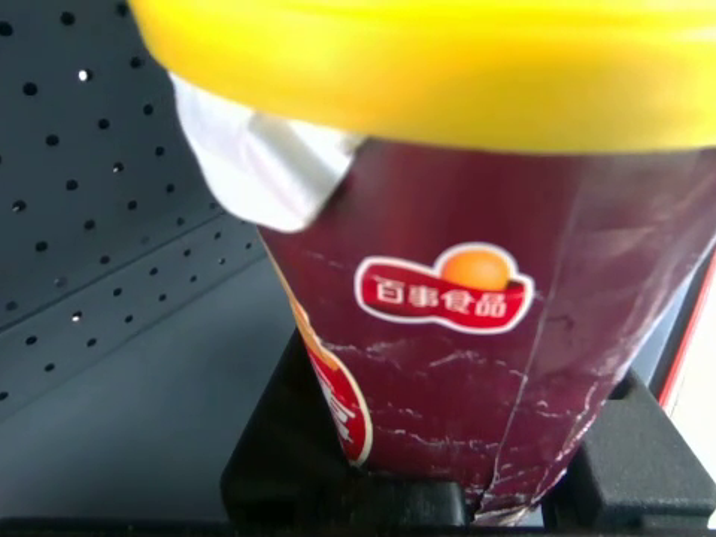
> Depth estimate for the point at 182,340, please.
12.8 inches
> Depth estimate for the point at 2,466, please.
10.1 inches
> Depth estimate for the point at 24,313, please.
10.4 inches
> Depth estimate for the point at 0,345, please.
10.3 inches
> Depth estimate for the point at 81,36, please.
9.0 inches
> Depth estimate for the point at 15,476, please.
10.0 inches
